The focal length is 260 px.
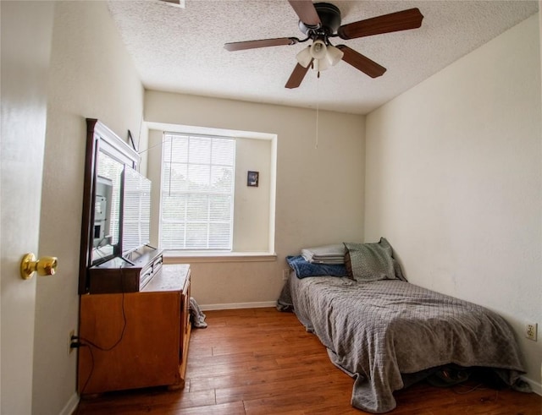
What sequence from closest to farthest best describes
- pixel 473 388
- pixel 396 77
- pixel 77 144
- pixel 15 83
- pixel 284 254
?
pixel 15 83 → pixel 77 144 → pixel 473 388 → pixel 396 77 → pixel 284 254

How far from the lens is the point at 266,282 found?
3303mm

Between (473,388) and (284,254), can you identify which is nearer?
(473,388)

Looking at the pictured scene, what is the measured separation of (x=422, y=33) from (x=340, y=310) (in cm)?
226

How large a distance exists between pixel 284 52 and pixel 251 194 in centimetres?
179

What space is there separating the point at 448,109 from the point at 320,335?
7.88ft

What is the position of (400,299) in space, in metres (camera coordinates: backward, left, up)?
(-2.16, -1.09, -0.77)

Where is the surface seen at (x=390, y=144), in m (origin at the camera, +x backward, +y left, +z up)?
(-3.18, -1.47, 0.77)

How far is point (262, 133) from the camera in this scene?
3.37 metres

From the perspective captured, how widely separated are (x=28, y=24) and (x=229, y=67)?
81.8 inches

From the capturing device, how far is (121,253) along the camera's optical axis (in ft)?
6.64

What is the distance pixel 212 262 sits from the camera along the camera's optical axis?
125 inches

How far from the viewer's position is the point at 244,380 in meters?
1.84

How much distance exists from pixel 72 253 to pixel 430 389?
8.12 ft

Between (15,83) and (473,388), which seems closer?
(15,83)

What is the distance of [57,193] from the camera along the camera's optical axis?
4.37 ft

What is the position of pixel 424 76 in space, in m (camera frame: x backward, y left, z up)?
(-2.62, -1.55, 1.33)

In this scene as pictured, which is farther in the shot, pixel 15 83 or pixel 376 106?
pixel 376 106

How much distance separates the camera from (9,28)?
0.59 meters

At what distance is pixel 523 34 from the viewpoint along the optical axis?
72.1 inches

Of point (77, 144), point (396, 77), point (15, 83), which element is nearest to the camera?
point (15, 83)

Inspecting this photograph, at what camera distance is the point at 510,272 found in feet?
6.19

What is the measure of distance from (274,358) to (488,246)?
75.6 inches
